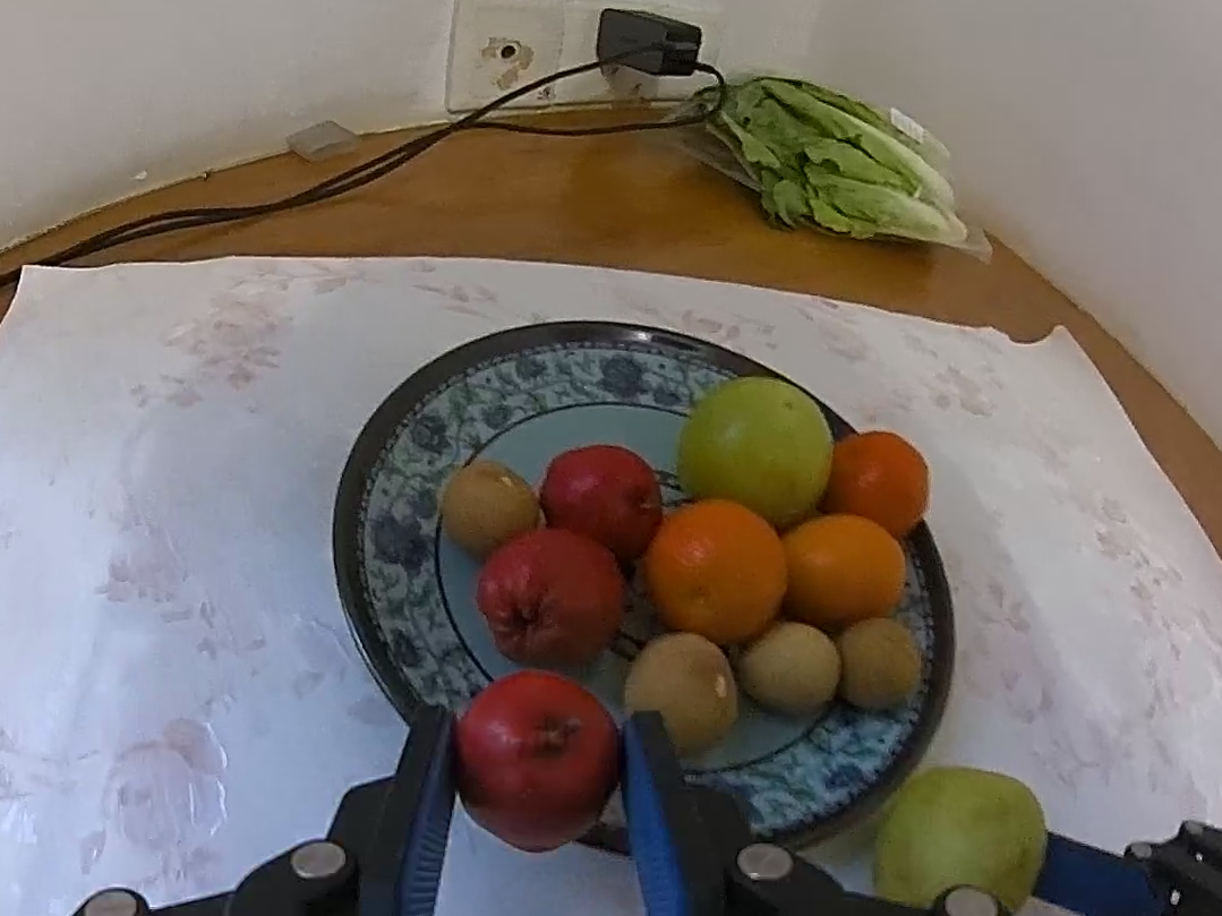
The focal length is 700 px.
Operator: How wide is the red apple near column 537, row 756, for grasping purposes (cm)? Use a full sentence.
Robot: The real width of the red apple near column 537, row 756 is roughly 2.8 cm.
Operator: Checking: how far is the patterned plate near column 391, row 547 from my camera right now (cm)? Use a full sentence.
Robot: In this image, the depth of the patterned plate near column 391, row 547 is roughly 17.2 cm.
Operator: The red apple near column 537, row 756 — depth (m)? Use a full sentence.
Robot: Relative to the camera, the red apple near column 537, row 756 sits at a depth of 0.106 m.
